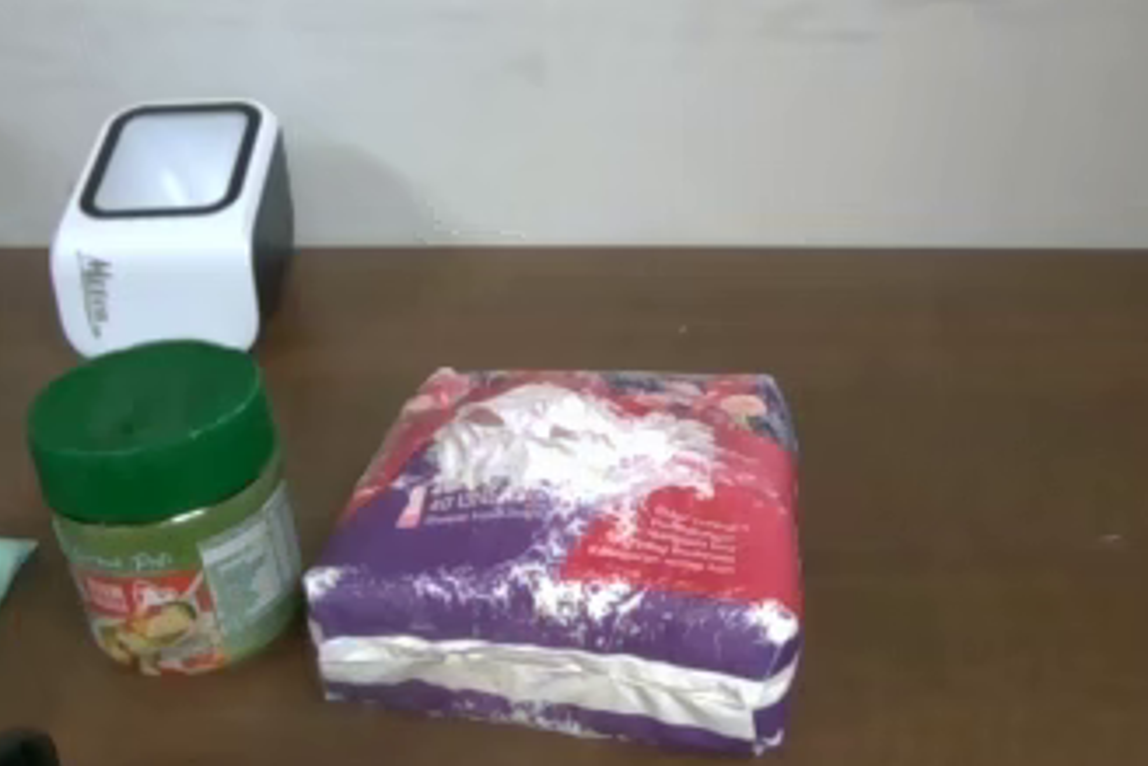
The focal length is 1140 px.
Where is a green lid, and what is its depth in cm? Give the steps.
Position in the image: (152, 421)
Edges: (38, 461), (269, 404)
Span in the image = √((269 - 38)² + (461 - 404)²) = 238 px
Physical span ≈ 6.2 cm
Depth = focal length · physical span / span in the image = 1140 · 6.2 / 238 = 29.7 cm
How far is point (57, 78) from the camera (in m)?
0.608
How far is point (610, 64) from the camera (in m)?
0.586
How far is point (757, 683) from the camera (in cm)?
29.6
